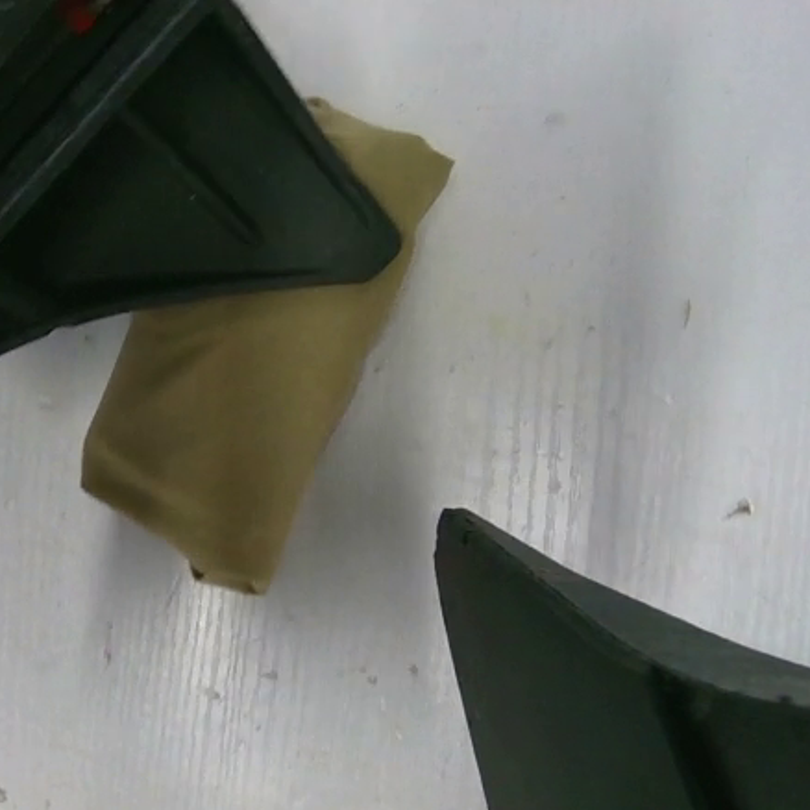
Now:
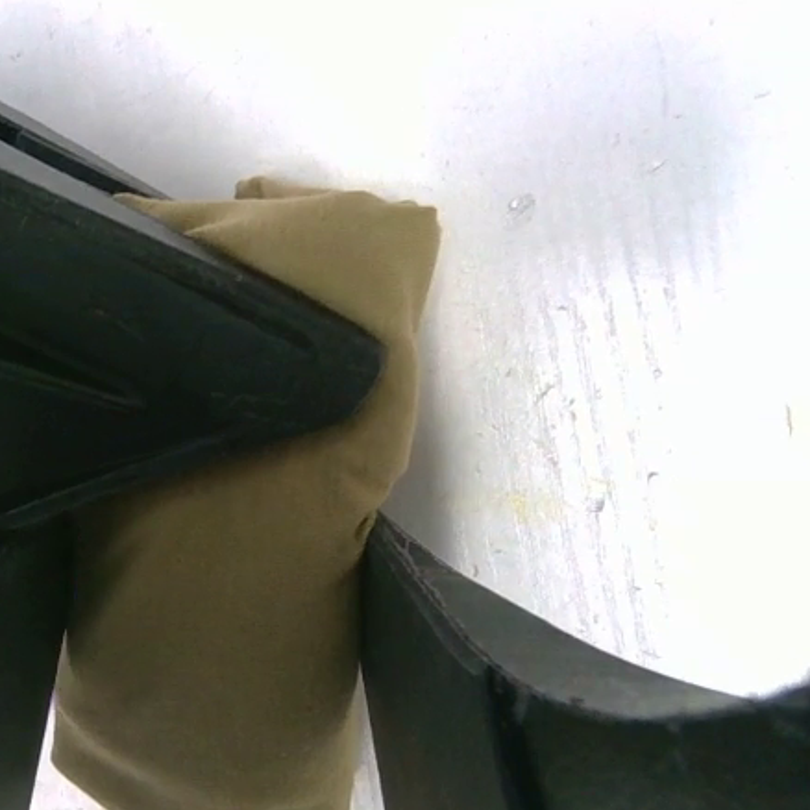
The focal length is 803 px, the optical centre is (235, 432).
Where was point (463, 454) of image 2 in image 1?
[467, 282]
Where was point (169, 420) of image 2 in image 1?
moved
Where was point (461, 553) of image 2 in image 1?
[446, 353]
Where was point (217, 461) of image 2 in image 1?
moved
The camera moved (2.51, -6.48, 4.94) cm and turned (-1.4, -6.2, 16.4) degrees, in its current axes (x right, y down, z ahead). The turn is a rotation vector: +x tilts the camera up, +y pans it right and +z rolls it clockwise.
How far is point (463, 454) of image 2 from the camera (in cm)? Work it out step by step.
Same point in image 1: (467, 282)
Lens distortion: small
Corrected for the turn = (467, 282) rotated by (1.4, 6.2, -16.4) degrees = (507, 182)
Shift in y = 182 - 454 = -272 px
Pixels from centre = 182 - 432 = -250 px
Depth = (focal length · move down - pixels from centre · move ahead) / shift = (803 · (-6.48) - (-250) · 4.94) / (-272) = (-5203.44 - (-1235)) / (-272) = -3968.44 / (-272) = 14.6 cm
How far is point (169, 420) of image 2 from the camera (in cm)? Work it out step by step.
Same point in image 1: it moved, so can't triangulate
Depth ≈ 11.1 cm
